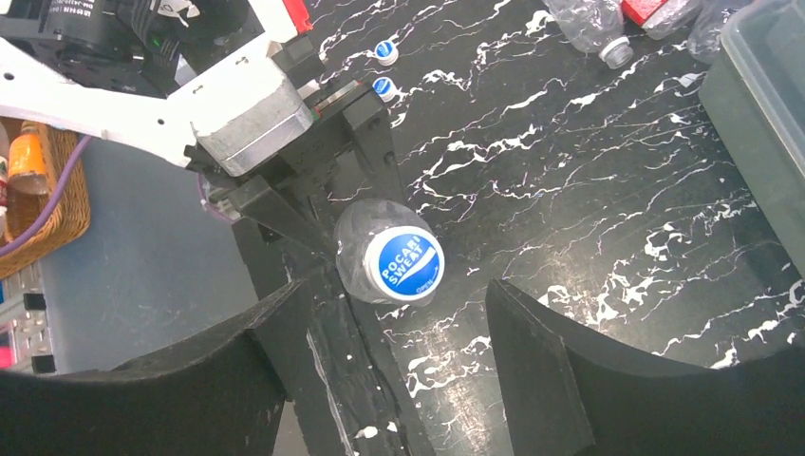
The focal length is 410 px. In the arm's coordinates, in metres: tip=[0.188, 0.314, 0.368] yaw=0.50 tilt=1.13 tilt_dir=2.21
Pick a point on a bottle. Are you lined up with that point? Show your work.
Bottle: pixel (389, 258)
Spot straight below the gripper: (404, 287)
Error right in the picture ≈ -0.005 m
Error up in the picture ≈ 0.010 m
Picture right, in the arm's axes = (cos(yaw), sin(yaw)) = (cos(0.50), sin(0.50)) = (0.878, 0.479)
Picture up, in the arm's axes = (-sin(yaw), cos(yaw)) = (-0.479, 0.878)
Move = error right × picture right + error up × picture up = -0.005 × (0.878, 0.479) + 0.010 × (-0.479, 0.878) = (-0.009, 0.006) m
New position = tip + move = (0.188, 0.314) + (-0.009, 0.006) = (0.179, 0.320) m
Distance to move = √((-0.009)² + 0.006²) = 0.011 m
Lined up (within 0.02 m)? 0.011 < 0.02, so yes
